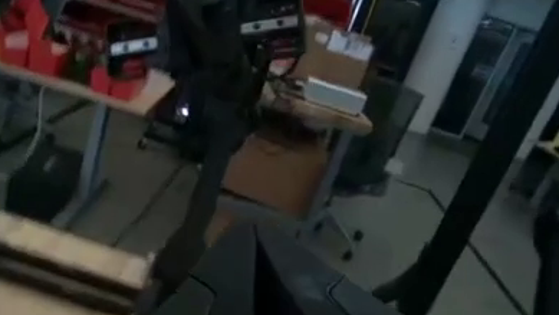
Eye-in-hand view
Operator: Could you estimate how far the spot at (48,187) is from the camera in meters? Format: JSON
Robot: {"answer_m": 2.22}
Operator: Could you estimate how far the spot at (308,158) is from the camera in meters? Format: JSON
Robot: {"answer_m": 2.36}
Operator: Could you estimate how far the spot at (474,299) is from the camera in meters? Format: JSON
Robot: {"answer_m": 3.22}
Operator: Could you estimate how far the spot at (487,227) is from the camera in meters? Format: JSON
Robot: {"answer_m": 4.68}
